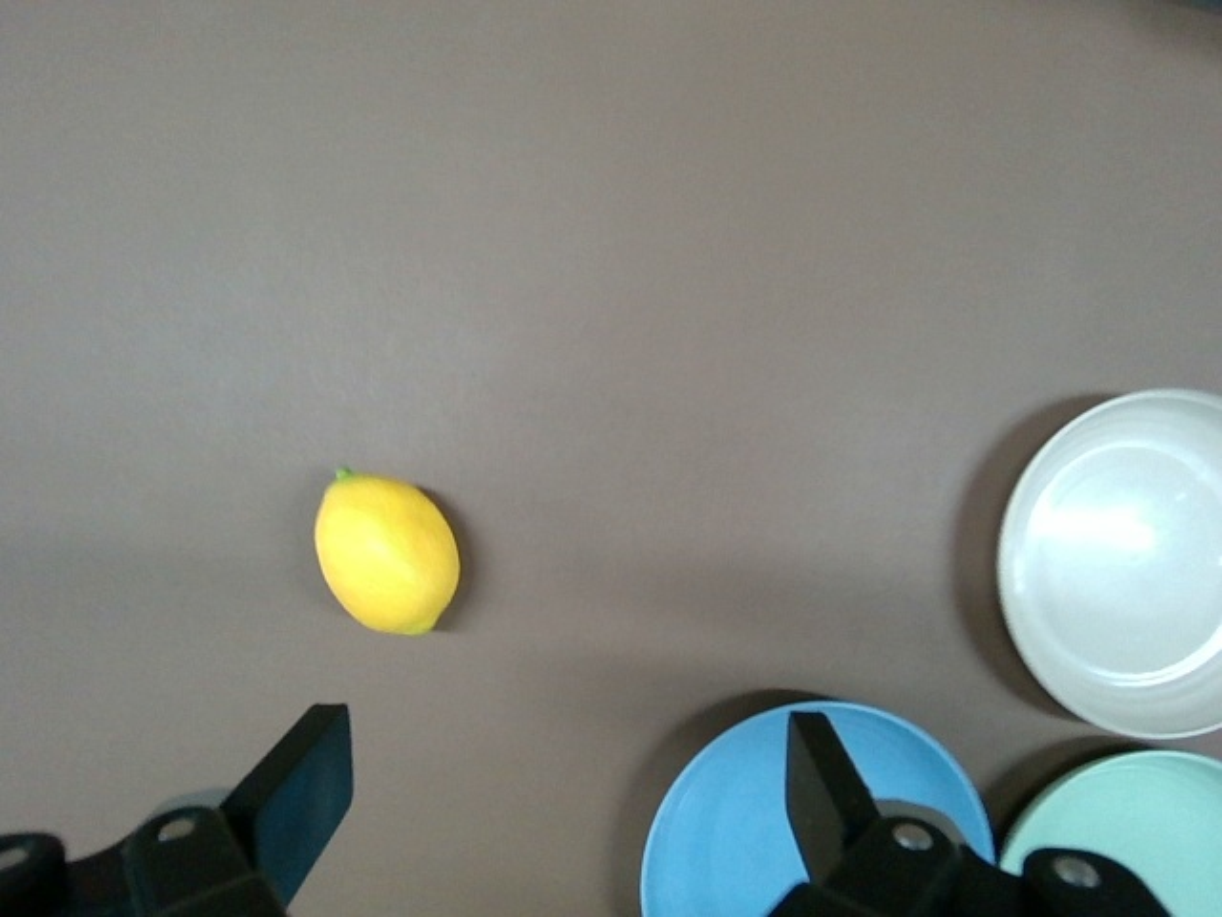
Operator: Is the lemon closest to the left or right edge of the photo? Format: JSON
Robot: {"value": "left"}
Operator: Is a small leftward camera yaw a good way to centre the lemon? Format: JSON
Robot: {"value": "yes"}
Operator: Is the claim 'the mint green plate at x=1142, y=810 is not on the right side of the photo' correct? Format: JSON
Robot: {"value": "no"}
